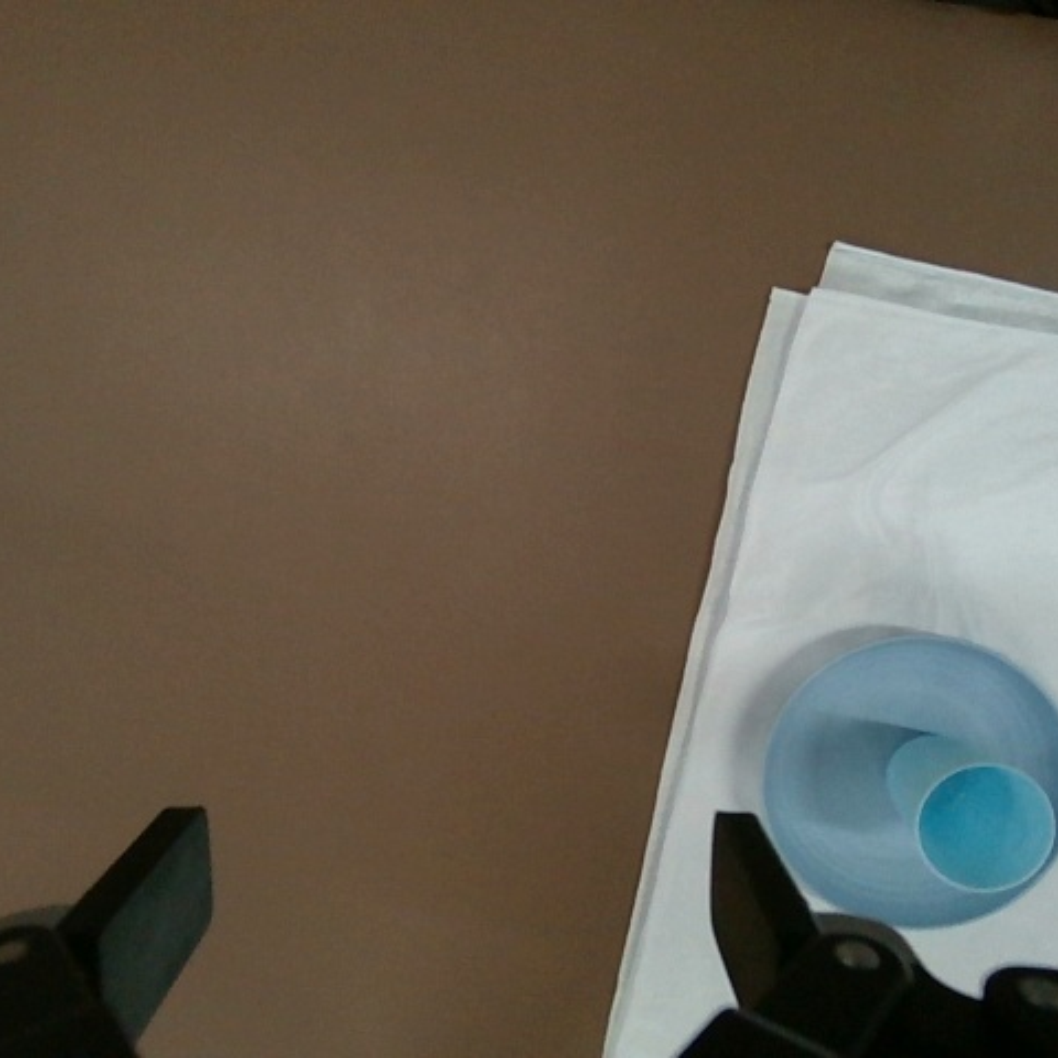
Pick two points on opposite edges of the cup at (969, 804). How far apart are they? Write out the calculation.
Actual span ≈ 7.1 cm
Edge pixels: (937, 870), (990, 764)
Span in the image = √((990 − 937)² + (870 − 764)²) = 119 px
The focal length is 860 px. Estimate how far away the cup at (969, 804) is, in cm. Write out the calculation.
Distance = focal length × actual span ÷ span in the image = 860 × 7.1 ÷ 119 = 51.3 cm
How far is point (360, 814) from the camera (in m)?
0.624
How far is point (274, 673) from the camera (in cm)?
62.2
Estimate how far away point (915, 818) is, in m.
0.495
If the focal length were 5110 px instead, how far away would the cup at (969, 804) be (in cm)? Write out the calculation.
Distance = focal length × actual span ÷ span in the image = 5110 × 7.1 ÷ 119 = 304.9 cm
